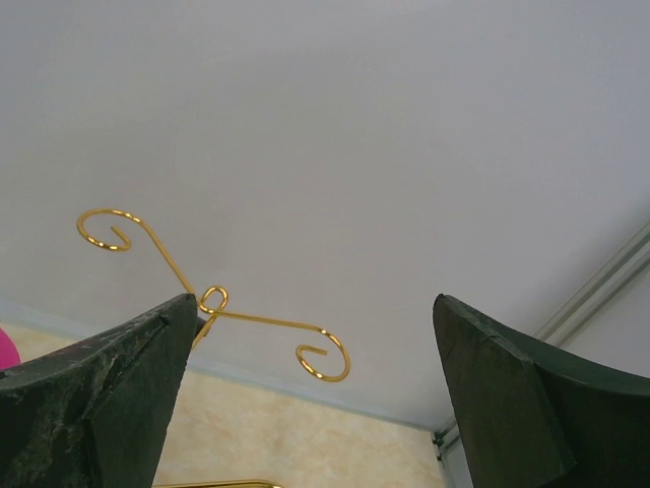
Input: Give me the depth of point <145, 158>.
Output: 0.44 meters
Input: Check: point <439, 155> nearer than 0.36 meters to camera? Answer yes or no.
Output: No
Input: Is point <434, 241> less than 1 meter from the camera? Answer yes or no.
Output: Yes
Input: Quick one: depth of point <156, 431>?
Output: 0.11 meters
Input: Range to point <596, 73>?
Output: 0.41 meters
